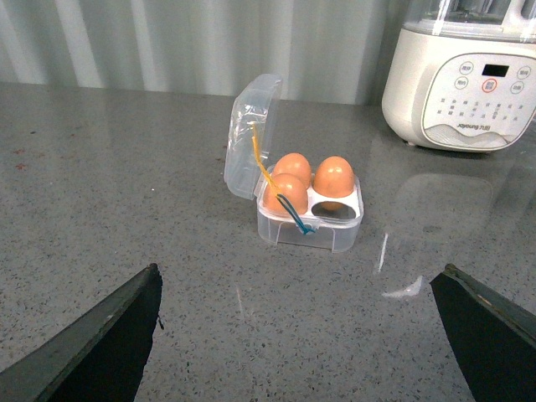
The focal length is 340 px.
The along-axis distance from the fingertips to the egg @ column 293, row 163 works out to 231 millimeters.
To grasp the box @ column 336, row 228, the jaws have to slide right.
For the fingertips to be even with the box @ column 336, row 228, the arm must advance 165 millimeters.
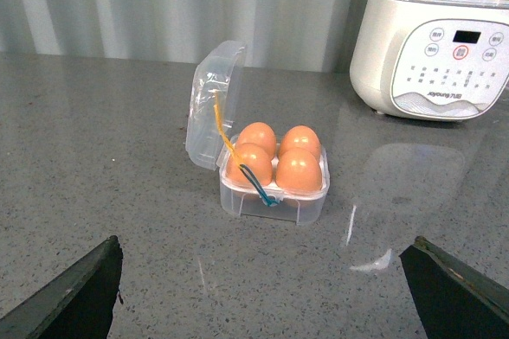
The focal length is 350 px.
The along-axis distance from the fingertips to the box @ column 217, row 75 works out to 183 millimeters.
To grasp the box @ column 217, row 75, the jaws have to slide left.
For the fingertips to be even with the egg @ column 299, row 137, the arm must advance 226 millimeters.
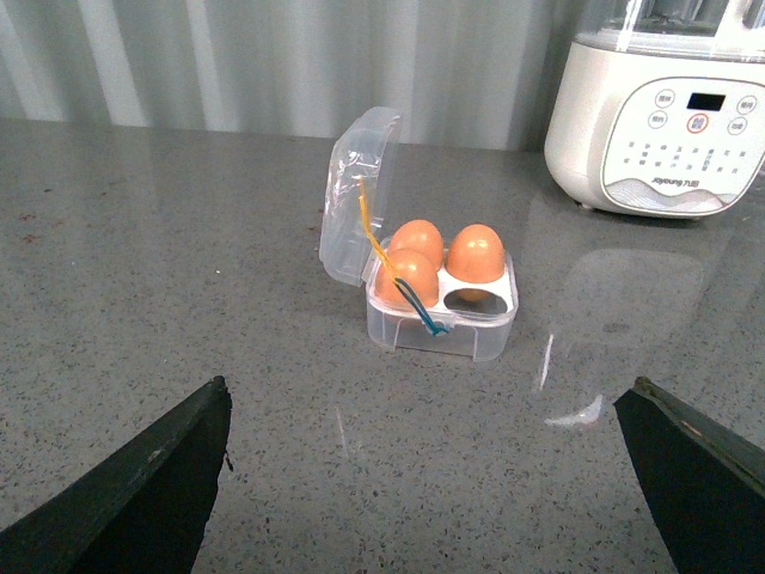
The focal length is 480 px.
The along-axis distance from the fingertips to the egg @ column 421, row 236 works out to 230 millimeters.
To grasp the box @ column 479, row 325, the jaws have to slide right.
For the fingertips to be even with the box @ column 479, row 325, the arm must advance 166 millimeters.
